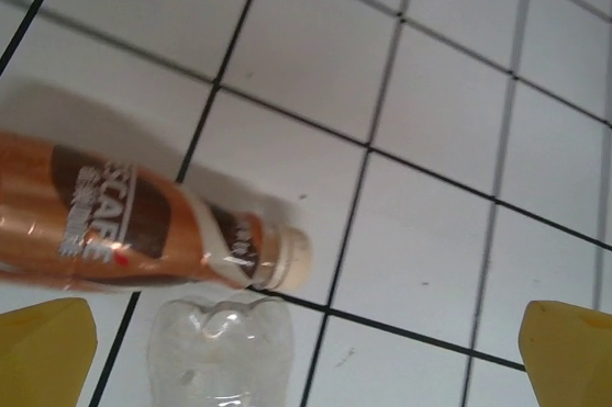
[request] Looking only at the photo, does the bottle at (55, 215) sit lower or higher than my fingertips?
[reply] higher
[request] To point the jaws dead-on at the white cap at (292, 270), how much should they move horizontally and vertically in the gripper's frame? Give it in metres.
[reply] 0.006 metres to the left, 0.067 metres down
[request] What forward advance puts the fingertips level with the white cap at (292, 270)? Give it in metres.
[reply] about 0.095 metres
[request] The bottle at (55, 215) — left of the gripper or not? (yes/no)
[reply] yes
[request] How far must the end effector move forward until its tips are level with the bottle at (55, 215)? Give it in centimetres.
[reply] about 6.0 centimetres
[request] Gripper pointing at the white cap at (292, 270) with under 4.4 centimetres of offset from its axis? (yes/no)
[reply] no
